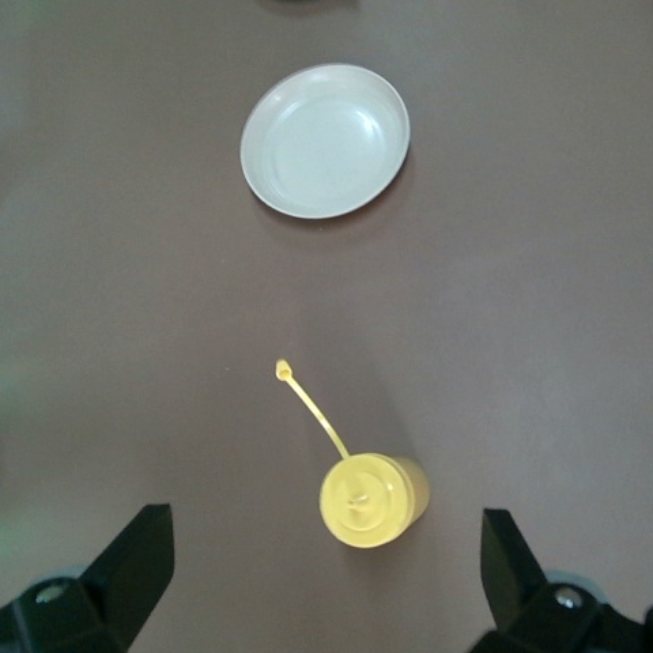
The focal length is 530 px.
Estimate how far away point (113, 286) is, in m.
0.635
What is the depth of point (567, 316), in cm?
52.0
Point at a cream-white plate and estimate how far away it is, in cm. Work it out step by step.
Pixel: (325, 136)
Edges: (247, 180), (404, 102)
Span in the image = √((404 - 247)² + (180 - 102)²) = 175 px
Physical span ≈ 20.2 cm
Depth = focal length · physical span / span in the image = 530 · 20.2 / 175 = 61.2 cm
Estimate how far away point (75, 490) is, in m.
0.580
